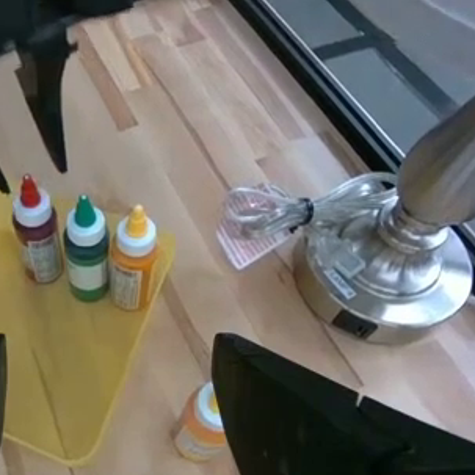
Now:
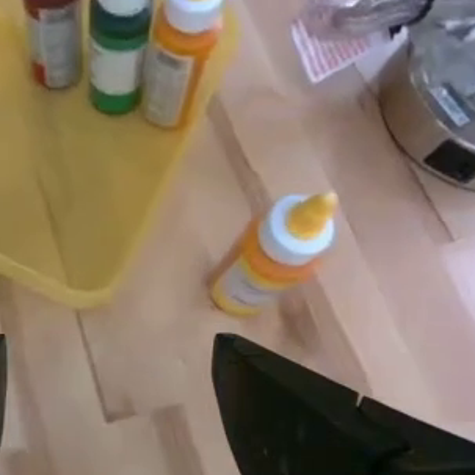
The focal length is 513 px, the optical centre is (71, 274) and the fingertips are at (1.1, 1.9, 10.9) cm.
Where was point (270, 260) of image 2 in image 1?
[204, 428]
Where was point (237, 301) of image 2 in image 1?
[193, 452]
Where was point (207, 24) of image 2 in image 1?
[147, 251]
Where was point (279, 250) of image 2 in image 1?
[208, 423]
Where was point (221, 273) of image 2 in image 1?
[180, 428]
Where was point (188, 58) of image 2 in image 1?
[137, 271]
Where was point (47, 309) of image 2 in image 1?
[47, 466]
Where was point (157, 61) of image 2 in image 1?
[116, 271]
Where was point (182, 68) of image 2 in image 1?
[134, 276]
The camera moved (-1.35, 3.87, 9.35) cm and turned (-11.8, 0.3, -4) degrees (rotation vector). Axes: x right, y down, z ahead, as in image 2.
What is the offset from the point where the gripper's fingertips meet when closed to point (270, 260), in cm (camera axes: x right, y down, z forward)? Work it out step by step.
Match in image 1: (204, 428)
Lens distortion: small
Without the rotation = (204, 428) rotated by (11.8, -0.3, 4) degrees = (189, 326)
Disparity in x = 189 - 270 = -81 px
Pixels from centre = 189 - 71 = 118 px
Depth = (focal length * move right - pixels from centre * move ahead) / disparity = (513 * (-1.35) - 118 * 9.35) / (-81) = (-692.55 - 1103.3) / (-81) = -1795.85 / (-81) = 22.2 cm
Right of the camera = (x - centre x) * depth / focal length = (270 - 71) * 22.2 / 513 = 8.6 cm
Down from the camera = (y - centre y) * depth / focal length = (260 - 274) * 22.2 / 513 = -0.6 cm
From the fingertips = (right, down, depth) - fingertips = (8.6, -0.6, 22.2) - (1.1, 1.9, 10.9) = (7.5, -2.5, 11.3) cm
Would closing now pinch that exact spot? no
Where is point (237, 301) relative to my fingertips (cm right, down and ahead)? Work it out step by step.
Match in image 1: (193, 452)
Lens distortion: small
Without the rotation = (193, 452) rotated by (11.8, -0.3, 4) degrees = (176, 347)
Disparity in x = 176 - 237 = -61 px
Pixels from centre = 176 - 71 = 105 px
Depth = (focal length * move right - pixels from centre * move ahead) / disparity = (513 * (-1.35) - 105 * 9.35) / (-61) = (-692.55 - 981.75) / (-61) = -1674.3 / (-61) = 27.4 cm
Right of the camera = (x - centre x) * depth / focal length = (237 - 71) * 27.4 / 513 = 8.9 cm
Down from the camera = (y - centre y) * depth / focal length = (301 - 274) * 27.4 / 513 = 1.4 cm
From the fingertips = (right, down, depth) - fingertips = (8.9, 1.4, 27.4) - (1.1, 1.9, 10.9) = (7.8, -0.5, 16.5) cm
Would closing now pinch that exact spot? no
